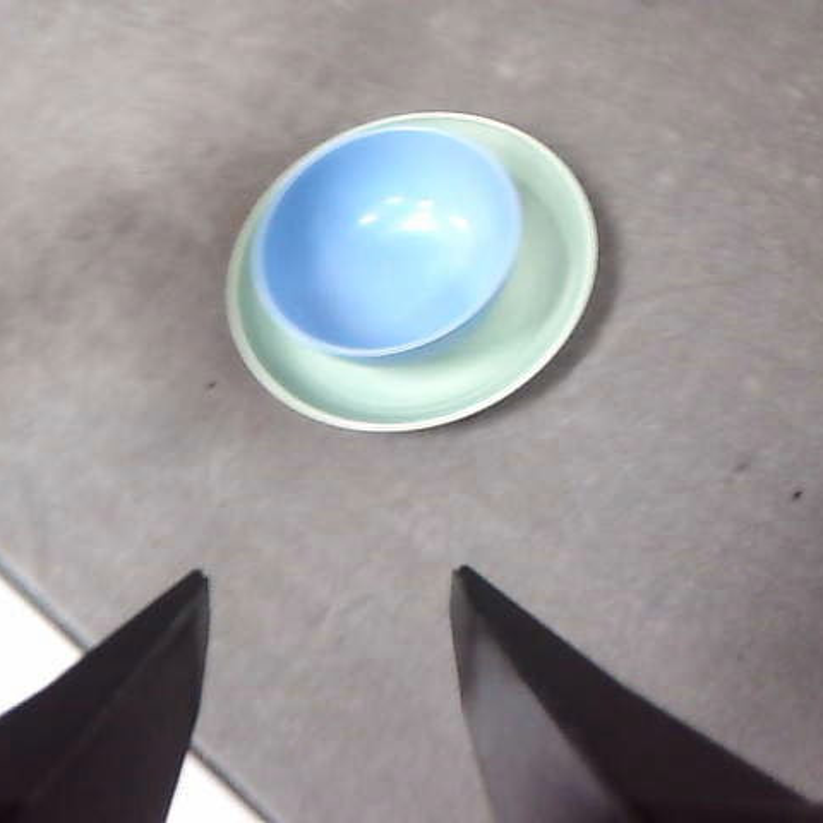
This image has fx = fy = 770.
how far the blue bowl located at [384, 237] from gripper fingers
a. 743 mm
b. 350 mm
b.
